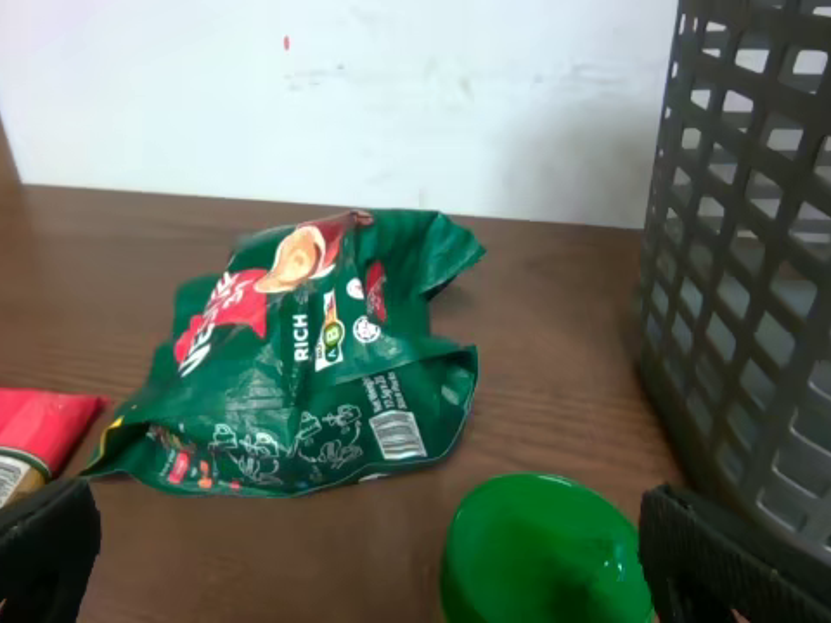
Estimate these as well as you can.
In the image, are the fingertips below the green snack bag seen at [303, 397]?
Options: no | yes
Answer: yes
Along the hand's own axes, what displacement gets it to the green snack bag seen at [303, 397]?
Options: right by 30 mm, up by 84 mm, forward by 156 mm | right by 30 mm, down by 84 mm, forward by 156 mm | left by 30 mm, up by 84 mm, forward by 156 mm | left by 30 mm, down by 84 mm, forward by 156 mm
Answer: left by 30 mm, down by 84 mm, forward by 156 mm
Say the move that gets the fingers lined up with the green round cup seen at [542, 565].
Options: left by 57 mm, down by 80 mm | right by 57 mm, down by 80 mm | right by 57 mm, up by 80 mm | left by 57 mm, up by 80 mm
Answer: right by 57 mm, down by 80 mm
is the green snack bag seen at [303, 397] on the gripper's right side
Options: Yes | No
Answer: No
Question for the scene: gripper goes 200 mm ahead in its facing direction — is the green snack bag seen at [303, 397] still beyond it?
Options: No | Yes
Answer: No
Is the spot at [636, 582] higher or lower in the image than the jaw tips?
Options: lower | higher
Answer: lower
